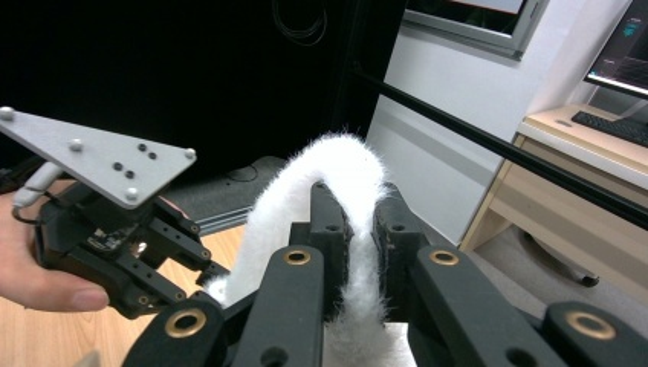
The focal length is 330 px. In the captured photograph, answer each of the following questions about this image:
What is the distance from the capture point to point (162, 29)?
1221 millimetres

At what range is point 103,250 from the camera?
0.192 meters

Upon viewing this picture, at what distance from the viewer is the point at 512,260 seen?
166.7cm

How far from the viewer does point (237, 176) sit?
1.933 m

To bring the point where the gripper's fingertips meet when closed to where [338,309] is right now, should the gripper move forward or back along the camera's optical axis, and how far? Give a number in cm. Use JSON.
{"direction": "back", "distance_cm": 2.8}

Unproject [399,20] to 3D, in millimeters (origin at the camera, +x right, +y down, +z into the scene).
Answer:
(304, -646, 1302)

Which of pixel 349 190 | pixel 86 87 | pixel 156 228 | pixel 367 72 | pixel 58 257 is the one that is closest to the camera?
pixel 349 190

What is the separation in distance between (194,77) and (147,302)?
4.535 ft

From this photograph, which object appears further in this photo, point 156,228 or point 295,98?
point 295,98

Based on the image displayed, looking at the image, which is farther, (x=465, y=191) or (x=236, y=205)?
(x=236, y=205)

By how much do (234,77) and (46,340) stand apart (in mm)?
1282

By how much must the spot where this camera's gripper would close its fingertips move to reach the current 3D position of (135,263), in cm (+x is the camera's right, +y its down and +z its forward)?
(-12.7, 4.2, 9.5)

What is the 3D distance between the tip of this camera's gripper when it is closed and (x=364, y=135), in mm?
1448

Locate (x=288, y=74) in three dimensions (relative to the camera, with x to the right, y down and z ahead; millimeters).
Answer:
(-173, -551, 1656)

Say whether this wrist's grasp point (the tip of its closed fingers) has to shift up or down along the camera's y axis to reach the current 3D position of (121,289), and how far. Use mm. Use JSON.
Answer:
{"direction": "down", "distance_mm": 54}

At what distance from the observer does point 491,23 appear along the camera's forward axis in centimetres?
122.8

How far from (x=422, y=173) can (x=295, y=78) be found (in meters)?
0.801

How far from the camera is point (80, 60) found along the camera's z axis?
44.41 inches

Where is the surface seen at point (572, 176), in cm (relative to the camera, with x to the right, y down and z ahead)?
(66.9, -2.1, 88.1)

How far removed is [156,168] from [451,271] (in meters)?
0.170

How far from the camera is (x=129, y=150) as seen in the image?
178 millimetres

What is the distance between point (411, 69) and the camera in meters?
1.542

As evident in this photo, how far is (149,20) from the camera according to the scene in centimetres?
117.7

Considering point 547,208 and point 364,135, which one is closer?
point 547,208

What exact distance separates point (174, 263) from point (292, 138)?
1.435m

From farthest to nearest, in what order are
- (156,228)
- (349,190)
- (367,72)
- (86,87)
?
(367,72)
(86,87)
(156,228)
(349,190)

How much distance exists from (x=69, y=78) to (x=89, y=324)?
1.043 m
